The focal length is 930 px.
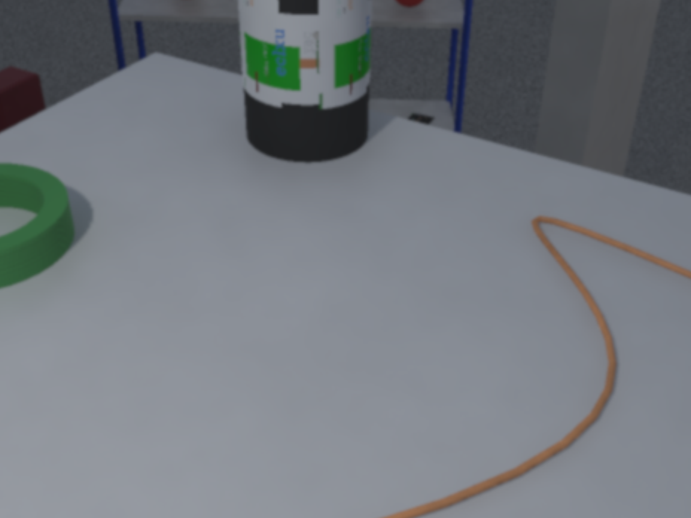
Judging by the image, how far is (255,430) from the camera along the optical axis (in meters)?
0.434

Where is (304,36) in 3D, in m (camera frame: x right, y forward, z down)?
(-0.025, 0.589, -0.140)

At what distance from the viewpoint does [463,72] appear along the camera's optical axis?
6.297 feet

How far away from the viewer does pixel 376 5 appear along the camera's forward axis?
76.45 inches

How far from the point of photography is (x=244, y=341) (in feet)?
1.596

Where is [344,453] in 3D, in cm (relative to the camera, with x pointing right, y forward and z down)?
(0.0, 42.2, 8.9)

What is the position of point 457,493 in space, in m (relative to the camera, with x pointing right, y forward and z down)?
(0.049, 0.398, 0.101)

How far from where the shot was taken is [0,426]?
0.436 m

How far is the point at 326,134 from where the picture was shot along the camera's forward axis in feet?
2.074

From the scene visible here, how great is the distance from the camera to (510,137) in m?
2.612

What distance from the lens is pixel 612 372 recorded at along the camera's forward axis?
1.515 feet

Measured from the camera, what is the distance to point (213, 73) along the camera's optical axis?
0.759 meters
